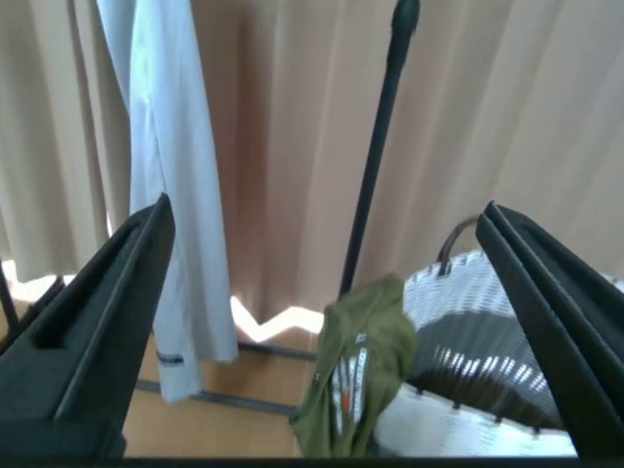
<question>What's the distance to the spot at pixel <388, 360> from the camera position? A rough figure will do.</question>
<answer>The depth is 0.52 m.</answer>
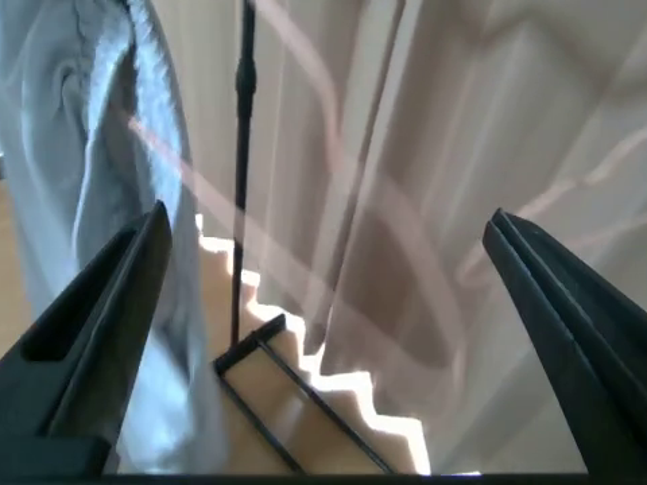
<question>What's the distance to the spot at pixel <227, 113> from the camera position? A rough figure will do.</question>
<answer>The depth is 0.98 m.</answer>
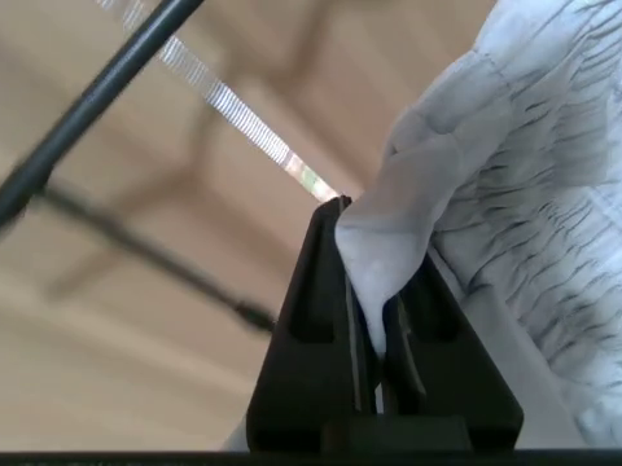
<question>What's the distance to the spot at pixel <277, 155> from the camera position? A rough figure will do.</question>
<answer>The depth is 0.62 m.</answer>
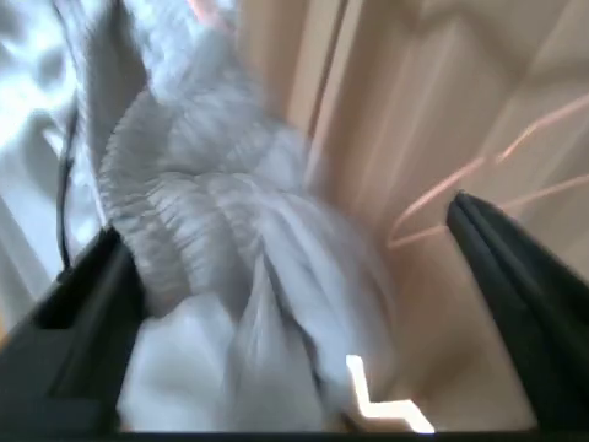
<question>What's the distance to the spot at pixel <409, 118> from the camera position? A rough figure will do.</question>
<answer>The depth is 0.67 m.</answer>
